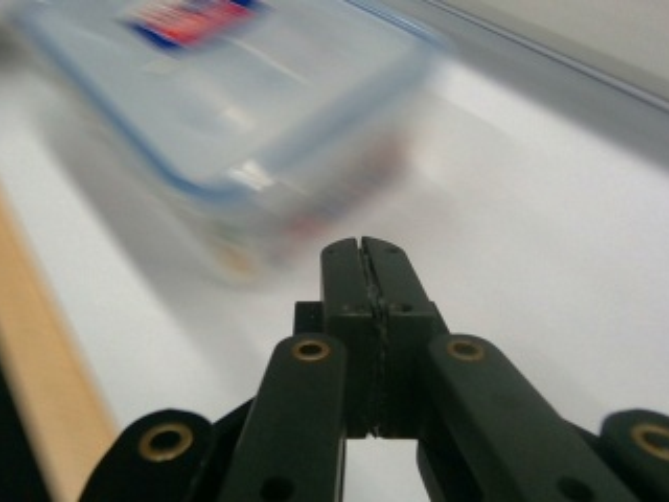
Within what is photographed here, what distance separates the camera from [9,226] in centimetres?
24.0

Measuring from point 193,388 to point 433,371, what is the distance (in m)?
0.142

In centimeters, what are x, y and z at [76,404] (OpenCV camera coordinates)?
(-10.7, 6.4, 18.4)

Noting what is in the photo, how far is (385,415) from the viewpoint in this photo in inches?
3.22

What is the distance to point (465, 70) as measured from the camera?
29.3 cm

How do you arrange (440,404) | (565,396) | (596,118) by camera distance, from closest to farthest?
1. (440,404)
2. (565,396)
3. (596,118)

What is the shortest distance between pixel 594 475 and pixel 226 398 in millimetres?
155

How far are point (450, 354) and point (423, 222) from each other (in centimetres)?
15.9

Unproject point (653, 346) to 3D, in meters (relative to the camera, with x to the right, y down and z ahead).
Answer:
(0.130, 0.039, 0.187)

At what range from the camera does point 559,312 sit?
197mm

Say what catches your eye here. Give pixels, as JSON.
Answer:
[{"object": "box", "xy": [224, 116]}]

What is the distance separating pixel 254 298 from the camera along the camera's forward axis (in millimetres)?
207

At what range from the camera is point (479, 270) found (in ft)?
0.689

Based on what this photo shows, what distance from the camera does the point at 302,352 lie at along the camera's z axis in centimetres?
7.5

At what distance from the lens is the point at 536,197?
23.3 centimetres

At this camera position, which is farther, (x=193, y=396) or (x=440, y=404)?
(x=193, y=396)

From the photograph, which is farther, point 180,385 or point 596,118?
point 596,118

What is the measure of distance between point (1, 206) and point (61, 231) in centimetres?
4.8
